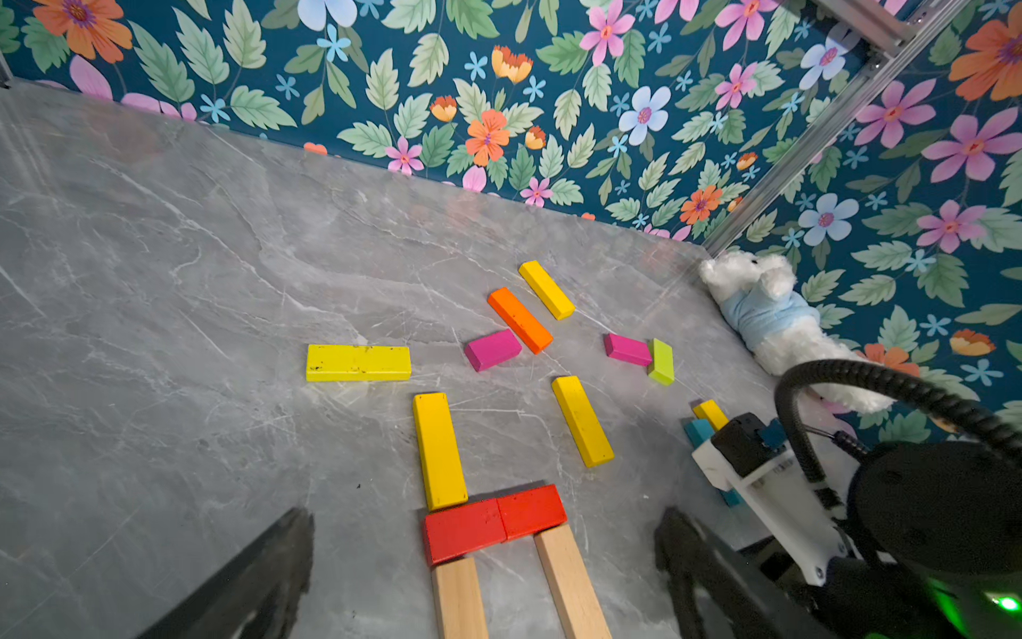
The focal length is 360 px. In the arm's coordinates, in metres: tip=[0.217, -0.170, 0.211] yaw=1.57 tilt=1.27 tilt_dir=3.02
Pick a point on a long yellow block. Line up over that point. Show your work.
Long yellow block: pixel (335, 362)
Going straight down, the gripper lands at: (380, 625)
Offset right in the picture ≈ -0.077 m
Offset up in the picture ≈ 0.166 m
Picture right, in the arm's axes = (cos(yaw), sin(yaw)) = (cos(1.57), sin(1.57)) = (0.001, 1.000)
Picture up, in the arm's axes = (-sin(yaw), cos(yaw)) = (-1.000, 0.001)
Move = offset right × picture right + offset up × picture up = -0.077 × (0.001, 1.000) + 0.166 × (-1.000, 0.001) = (-0.166, -0.077) m
Goal = tip + move = (0.217, -0.170) + (-0.166, -0.077) = (0.051, -0.247) m
Distance to move = √((-0.166)² + (-0.077)²) = 0.183 m
Already lined up (within 0.02 m)? 0.183 ≥ 0.02, so no
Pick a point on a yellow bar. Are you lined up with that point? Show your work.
Yellow bar: pixel (708, 411)
Going straight down, the gripper lands at: (380, 625)
Offset right in the picture ≈ 0.359 m
Offset up in the picture ≈ 0.207 m
Picture right, in the arm's axes = (cos(yaw), sin(yaw)) = (cos(1.57), sin(1.57)) = (0.001, 1.000)
Picture up, in the arm's axes = (-sin(yaw), cos(yaw)) = (-1.000, 0.001)
Move = offset right × picture right + offset up × picture up = 0.359 × (0.001, 1.000) + 0.207 × (-1.000, 0.001) = (-0.207, 0.359) m
Goal = tip + move = (0.217, -0.170) + (-0.207, 0.359) = (0.010, 0.189) m
Distance to move = √((-0.207)² + 0.359²) = 0.414 m
Lined up (within 0.02 m)? 0.414 ≥ 0.02, so no
